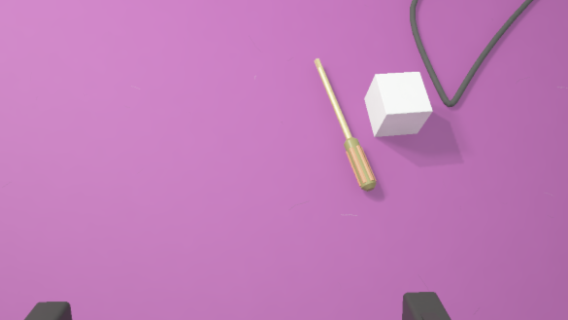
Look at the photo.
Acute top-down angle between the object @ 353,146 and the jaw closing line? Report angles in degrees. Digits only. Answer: 74
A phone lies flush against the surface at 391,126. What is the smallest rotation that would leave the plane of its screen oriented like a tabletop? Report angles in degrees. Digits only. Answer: 90
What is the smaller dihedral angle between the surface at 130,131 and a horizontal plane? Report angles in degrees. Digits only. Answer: 0
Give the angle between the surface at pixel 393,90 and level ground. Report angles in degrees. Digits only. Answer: 0
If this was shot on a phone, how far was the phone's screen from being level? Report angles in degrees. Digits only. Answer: 26
